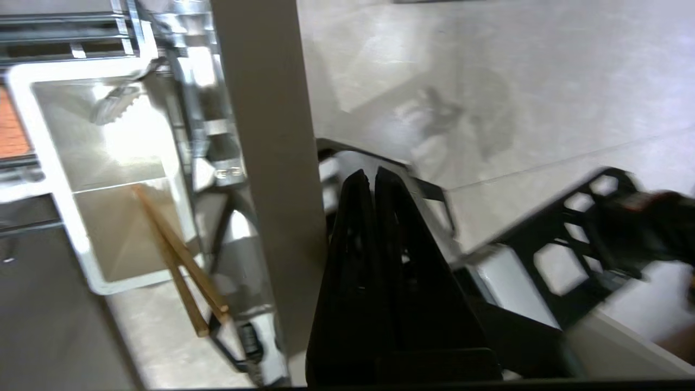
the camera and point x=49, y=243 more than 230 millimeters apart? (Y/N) Y
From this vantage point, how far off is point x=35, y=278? around 522 millimeters
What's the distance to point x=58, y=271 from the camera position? around 576 millimeters
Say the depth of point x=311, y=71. around 858 millimeters
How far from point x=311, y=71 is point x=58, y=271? around 646 millimeters
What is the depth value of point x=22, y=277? around 498 millimeters
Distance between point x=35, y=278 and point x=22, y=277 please around 25 millimeters
